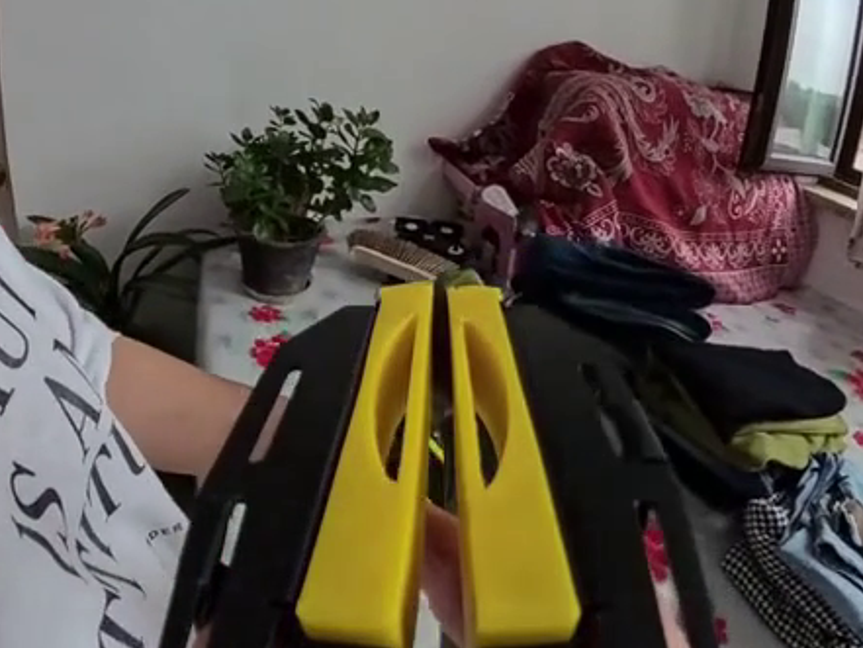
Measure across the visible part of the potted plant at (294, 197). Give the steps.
True size: about 38.6 cm
Endpoints: (230, 217), (396, 166)
Size in pixels = sqrt((396 - 230)^2 + (217 - 166)^2) = 174 px
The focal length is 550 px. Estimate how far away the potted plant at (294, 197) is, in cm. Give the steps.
Depth = focal length * true size / size in pixels = 550 * 38.6 / 174 = 122.0 cm
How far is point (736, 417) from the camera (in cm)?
71.9
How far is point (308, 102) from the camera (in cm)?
154.8
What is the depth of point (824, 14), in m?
1.470
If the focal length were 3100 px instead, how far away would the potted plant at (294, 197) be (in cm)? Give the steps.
Depth = focal length * true size / size in pixels = 3100 * 38.6 / 174 = 687.7 cm
